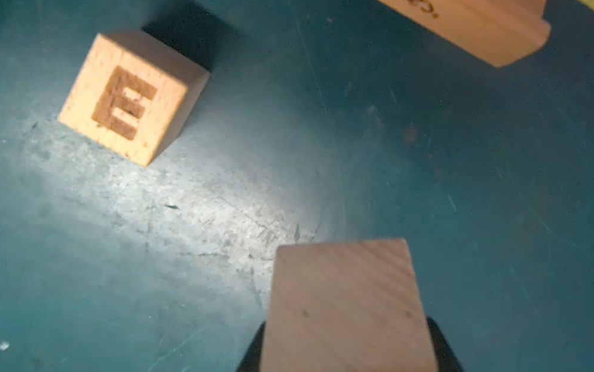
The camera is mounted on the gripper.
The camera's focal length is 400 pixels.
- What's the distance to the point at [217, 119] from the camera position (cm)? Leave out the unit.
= 16
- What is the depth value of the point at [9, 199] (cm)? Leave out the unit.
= 17
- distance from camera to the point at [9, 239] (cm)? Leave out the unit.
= 18
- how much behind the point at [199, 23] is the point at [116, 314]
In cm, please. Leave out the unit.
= 4
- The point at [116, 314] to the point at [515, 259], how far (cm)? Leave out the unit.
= 18
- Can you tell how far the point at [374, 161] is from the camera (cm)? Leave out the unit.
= 16
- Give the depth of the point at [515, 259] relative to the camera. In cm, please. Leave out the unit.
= 18
